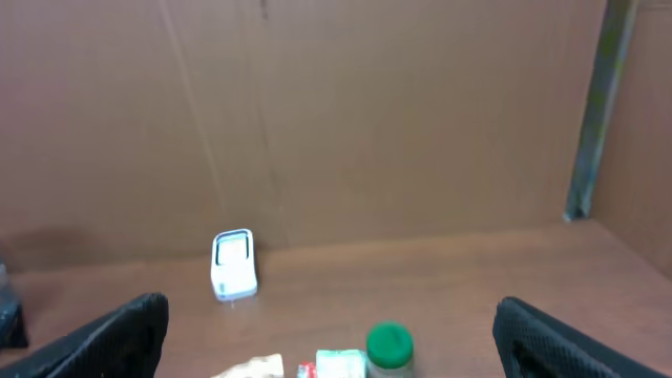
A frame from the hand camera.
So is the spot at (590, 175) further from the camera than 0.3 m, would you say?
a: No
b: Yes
b

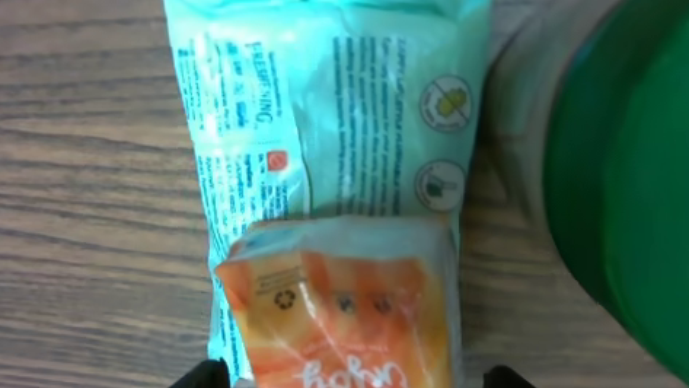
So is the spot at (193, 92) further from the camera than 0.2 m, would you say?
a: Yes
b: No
b

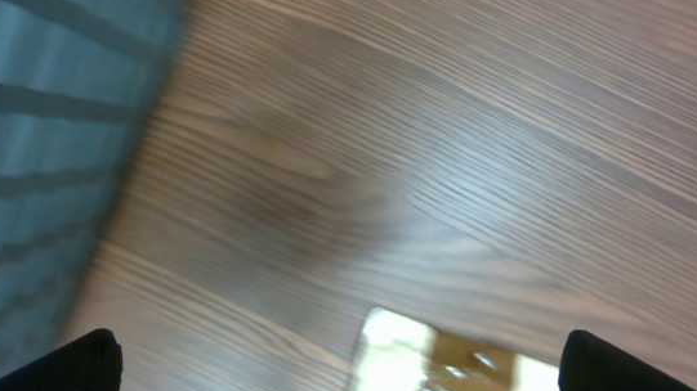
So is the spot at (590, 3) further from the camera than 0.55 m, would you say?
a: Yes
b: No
b

